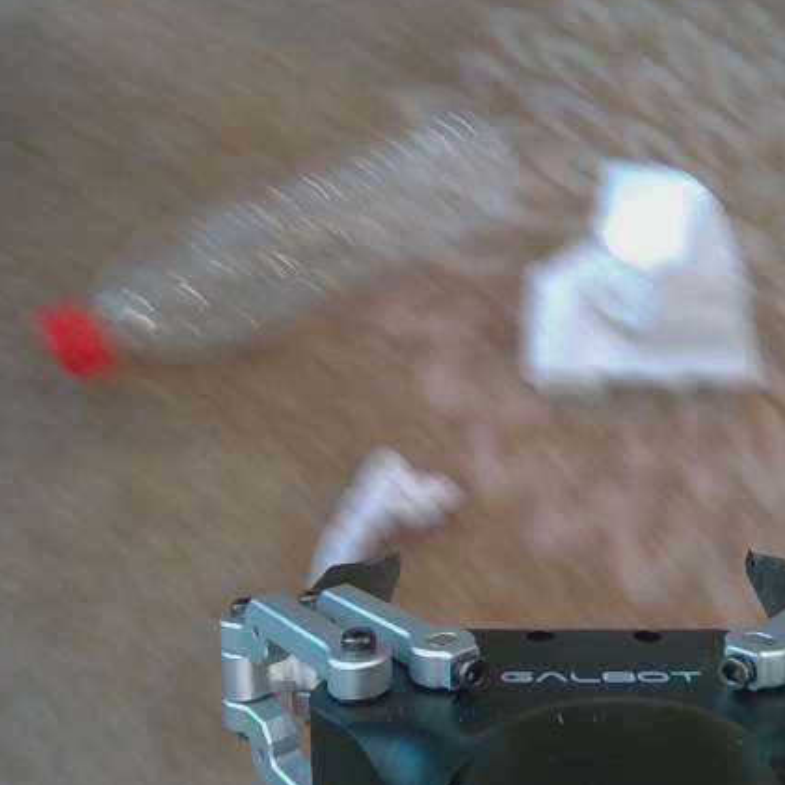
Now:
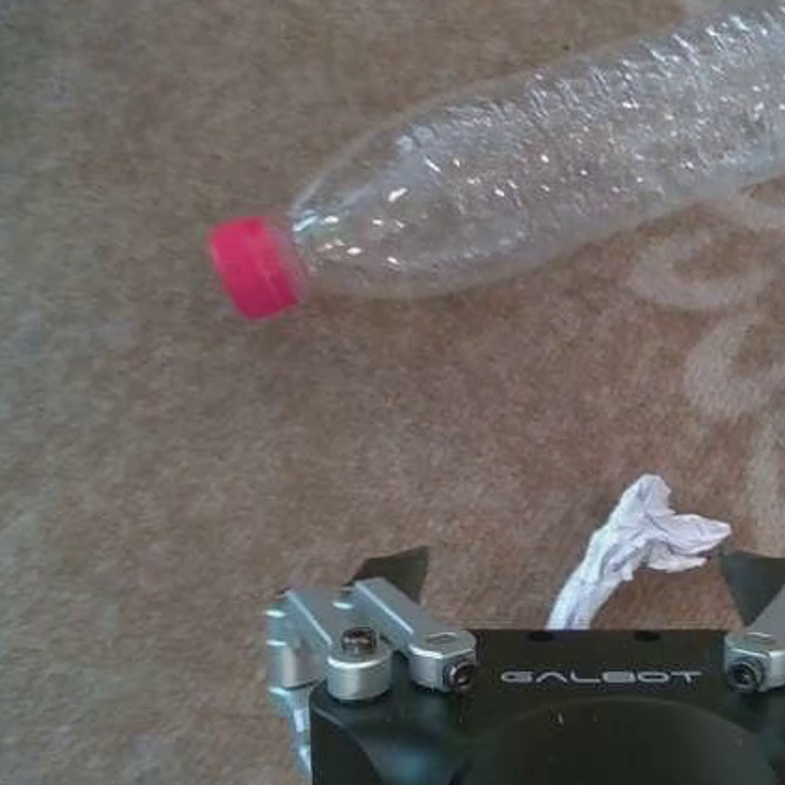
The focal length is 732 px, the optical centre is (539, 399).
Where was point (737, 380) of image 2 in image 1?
[459, 382]
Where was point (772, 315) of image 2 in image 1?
[478, 332]
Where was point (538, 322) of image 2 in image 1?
[309, 359]
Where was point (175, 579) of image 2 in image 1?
[35, 581]
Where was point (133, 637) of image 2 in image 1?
[3, 629]
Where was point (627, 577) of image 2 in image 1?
[387, 530]
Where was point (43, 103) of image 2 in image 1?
out of view
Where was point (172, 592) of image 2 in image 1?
[33, 591]
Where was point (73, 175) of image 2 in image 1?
out of view
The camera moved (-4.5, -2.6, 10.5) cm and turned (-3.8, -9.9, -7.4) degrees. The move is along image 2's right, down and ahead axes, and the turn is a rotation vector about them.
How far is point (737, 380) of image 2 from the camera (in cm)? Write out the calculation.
Match in image 1: (459, 382)
Lens distortion: small
Without the rotation = (459, 382) rotated by (3.8, 9.9, 7.4) degrees = (591, 331)
Parallax in x = 591 - 737 = -146 px
Pixels from centre = 591 - 539 = 52 px
Depth = (focal length * move right - pixels from centre * move ahead) / parallax = (732 * (-4.5) - 52 * 10.5) / (-146) = (-3294 - 546) / (-146) = -3840 / (-146) = 26.3 cm
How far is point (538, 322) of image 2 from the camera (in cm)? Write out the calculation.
Match in image 1: (309, 359)
Lens distortion: small
Without the rotation = (309, 359) rotated by (3.8, 9.9, 7.4) degrees = (451, 292)
Parallax in x = 451 - 538 = -87 px
Pixels from centre = 451 - 539 = -88 px
Depth = (focal length * move right - pixels from centre * move ahead) / parallax = (732 * (-4.5) - (-88) * 10.5) / (-87) = (-3294 - (-924)) / (-87) = -2370 / (-87) = 27.2 cm
